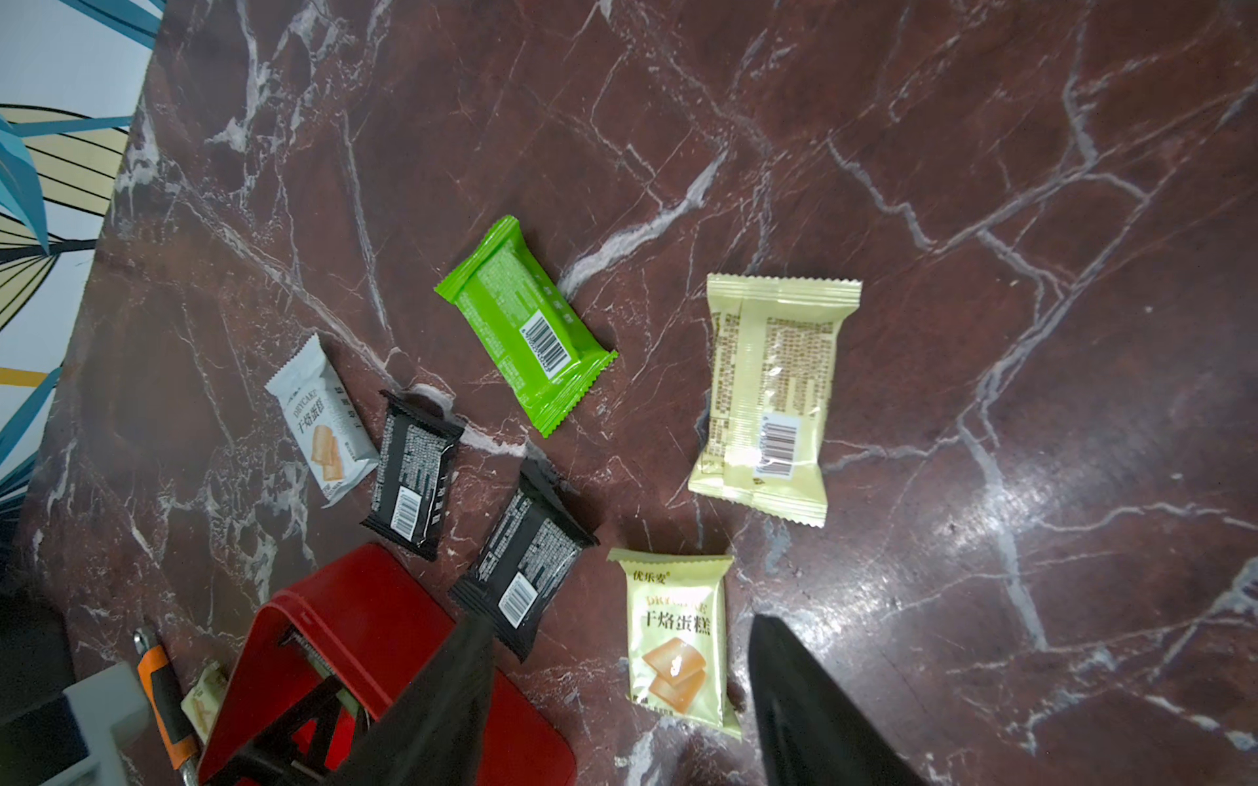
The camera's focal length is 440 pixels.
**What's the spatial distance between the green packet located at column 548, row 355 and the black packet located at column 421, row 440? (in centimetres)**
approximately 9.1 centimetres

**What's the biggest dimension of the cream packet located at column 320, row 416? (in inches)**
approximately 3.3 inches

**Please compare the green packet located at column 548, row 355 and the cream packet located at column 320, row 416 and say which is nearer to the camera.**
the green packet

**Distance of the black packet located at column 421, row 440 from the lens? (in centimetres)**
approximately 23.7 centimetres

